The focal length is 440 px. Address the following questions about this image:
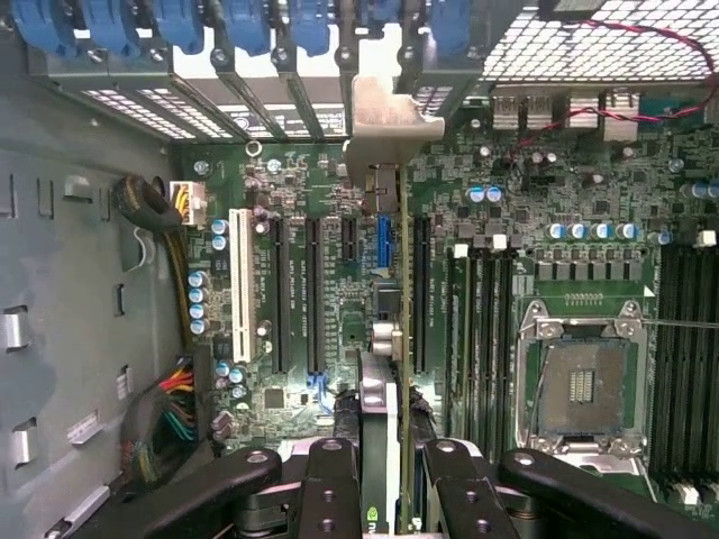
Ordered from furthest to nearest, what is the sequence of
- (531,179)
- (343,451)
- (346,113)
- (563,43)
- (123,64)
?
(531,179), (346,113), (563,43), (123,64), (343,451)

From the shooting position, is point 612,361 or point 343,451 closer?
point 343,451

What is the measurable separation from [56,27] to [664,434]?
0.346 metres

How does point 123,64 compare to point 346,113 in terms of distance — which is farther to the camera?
point 346,113

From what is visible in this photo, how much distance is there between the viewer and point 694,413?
0.258 metres

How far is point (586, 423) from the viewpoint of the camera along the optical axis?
0.856 feet

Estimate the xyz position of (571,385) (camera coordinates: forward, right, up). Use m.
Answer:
(0.260, 0.126, -0.066)

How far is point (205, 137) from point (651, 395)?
0.297 metres

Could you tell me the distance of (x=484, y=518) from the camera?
3.00 inches

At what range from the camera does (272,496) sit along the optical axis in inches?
3.64

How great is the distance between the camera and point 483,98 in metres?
0.223

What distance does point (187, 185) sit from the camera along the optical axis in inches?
9.11

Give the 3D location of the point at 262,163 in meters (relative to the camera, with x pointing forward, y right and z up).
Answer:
(0.252, -0.055, 0.064)

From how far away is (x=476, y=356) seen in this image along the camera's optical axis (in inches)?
10.20

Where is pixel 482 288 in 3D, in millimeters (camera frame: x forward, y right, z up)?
(255, 71, -8)

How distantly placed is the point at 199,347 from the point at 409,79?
184mm

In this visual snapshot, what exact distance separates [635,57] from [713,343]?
0.175 m

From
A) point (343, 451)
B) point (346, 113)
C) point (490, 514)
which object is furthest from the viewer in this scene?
point (346, 113)

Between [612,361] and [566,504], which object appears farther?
[612,361]

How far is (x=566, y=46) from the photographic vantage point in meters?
0.171

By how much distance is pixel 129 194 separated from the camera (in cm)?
19.1

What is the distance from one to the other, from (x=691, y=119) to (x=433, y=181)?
14.0cm

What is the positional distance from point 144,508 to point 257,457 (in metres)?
0.025
